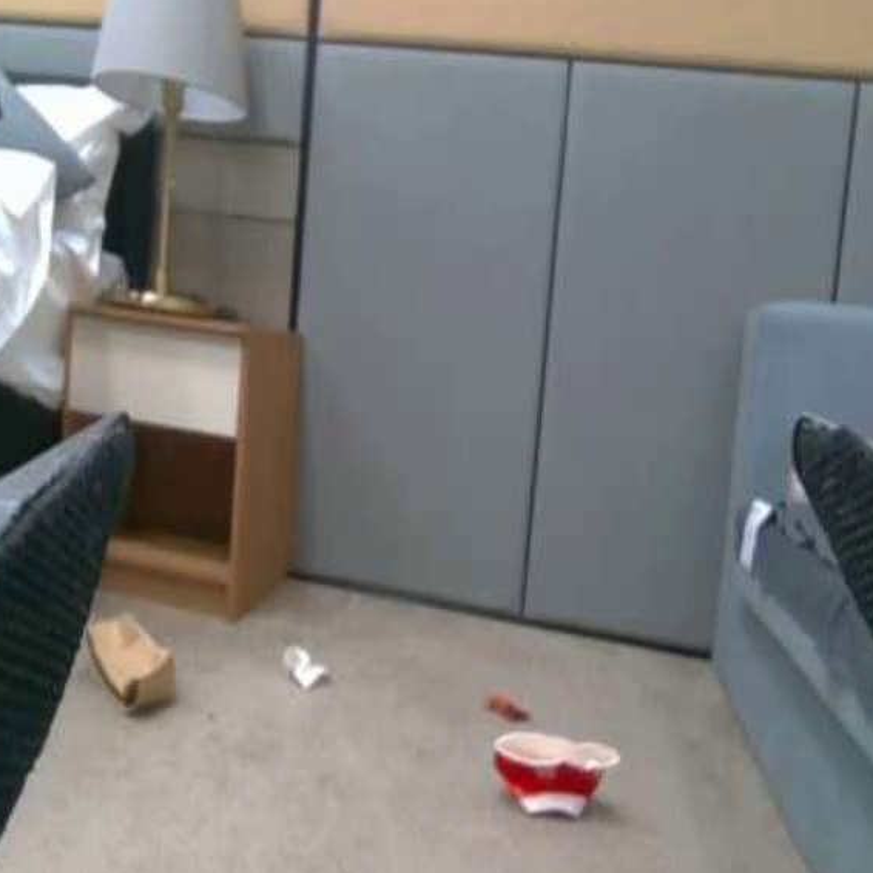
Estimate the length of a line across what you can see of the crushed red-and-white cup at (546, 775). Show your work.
Physical span ≈ 13.9 cm
Endpoints: (496, 766), (601, 785)
Span in the image = sqrt((601 - 496)^2 + (785 - 766)^2) = 107 px
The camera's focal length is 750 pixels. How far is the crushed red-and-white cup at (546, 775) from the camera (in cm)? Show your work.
Distance from the camera = focal length * physical span / span in the image = 750 * 13.9 / 107 = 97.4 cm
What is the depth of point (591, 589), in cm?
163.9
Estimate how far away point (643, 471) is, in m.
1.59
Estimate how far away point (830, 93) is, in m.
1.47
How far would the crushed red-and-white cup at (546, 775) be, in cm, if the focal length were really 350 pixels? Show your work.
Distance from the camera = focal length * physical span / span in the image = 350 * 13.9 / 107 = 45.5 cm
